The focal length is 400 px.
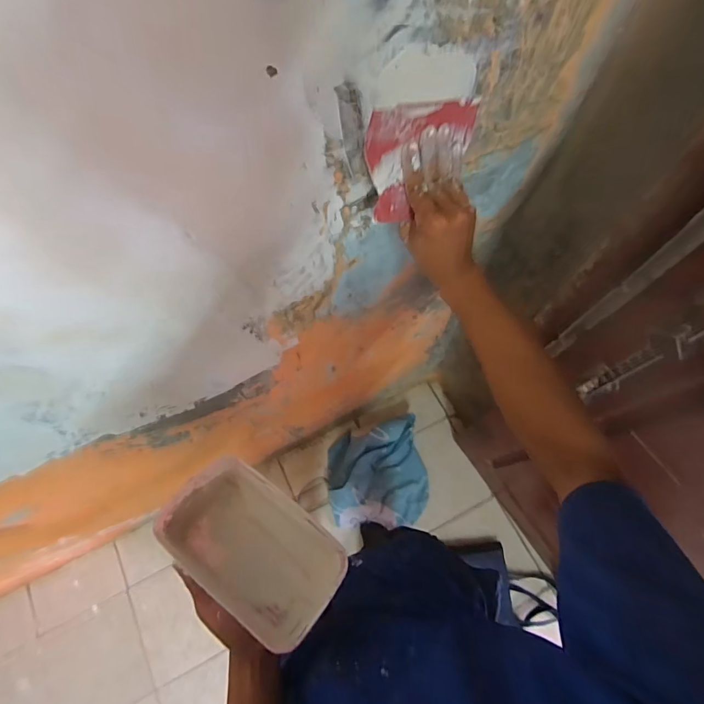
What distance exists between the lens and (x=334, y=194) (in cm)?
40.6

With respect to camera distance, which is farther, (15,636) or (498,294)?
(15,636)

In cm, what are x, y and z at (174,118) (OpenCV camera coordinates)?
(-11.8, -15.6, 26.6)

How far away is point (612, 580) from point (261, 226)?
401 mm

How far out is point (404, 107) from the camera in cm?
35.1

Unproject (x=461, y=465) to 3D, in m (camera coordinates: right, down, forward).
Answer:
(0.379, 0.393, 1.381)

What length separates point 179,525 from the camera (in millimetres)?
458

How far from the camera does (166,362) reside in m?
0.52

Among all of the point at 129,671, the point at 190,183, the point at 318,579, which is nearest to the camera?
the point at 190,183

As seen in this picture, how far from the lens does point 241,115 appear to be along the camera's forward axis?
287 millimetres

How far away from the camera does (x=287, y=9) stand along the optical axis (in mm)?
244

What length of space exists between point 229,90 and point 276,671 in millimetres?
527

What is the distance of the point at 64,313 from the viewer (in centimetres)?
35.2

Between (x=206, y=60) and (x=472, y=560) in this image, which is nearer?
(x=206, y=60)

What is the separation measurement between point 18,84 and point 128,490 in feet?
3.06

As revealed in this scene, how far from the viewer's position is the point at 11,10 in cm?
18.8

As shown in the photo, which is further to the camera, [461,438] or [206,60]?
[461,438]

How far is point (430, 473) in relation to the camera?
4.510ft

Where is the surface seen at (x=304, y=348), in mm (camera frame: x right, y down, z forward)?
(-84, -6, 705)

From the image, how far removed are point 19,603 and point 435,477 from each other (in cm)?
138.6

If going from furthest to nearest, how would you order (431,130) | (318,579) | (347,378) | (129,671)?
1. (129,671)
2. (347,378)
3. (318,579)
4. (431,130)

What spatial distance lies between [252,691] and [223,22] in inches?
22.18

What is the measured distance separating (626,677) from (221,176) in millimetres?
447
